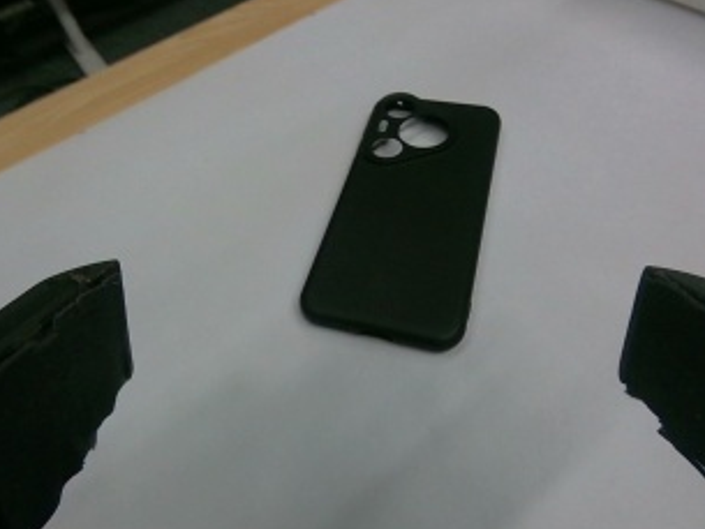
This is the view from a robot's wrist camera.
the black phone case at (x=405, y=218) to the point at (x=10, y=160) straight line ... 28.7 centimeters.
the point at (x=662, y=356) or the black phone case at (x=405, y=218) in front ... The point at (x=662, y=356).
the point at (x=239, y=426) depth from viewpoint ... 21.4 centimeters.
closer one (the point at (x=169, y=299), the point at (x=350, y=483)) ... The point at (x=350, y=483).
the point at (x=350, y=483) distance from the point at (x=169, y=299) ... 12.8 centimeters.
